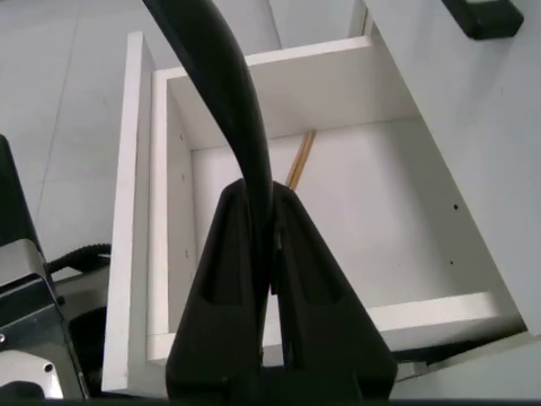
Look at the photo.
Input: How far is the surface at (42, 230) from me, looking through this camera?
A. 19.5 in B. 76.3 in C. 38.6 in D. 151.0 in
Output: C
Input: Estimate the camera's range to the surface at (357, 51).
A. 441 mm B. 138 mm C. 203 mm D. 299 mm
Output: A
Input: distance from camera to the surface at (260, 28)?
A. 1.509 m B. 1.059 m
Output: B
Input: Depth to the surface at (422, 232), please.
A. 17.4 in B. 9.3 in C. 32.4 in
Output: A
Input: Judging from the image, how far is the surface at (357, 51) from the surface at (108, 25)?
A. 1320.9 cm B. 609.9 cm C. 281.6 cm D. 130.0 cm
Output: D
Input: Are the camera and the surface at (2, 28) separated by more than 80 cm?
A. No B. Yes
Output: B
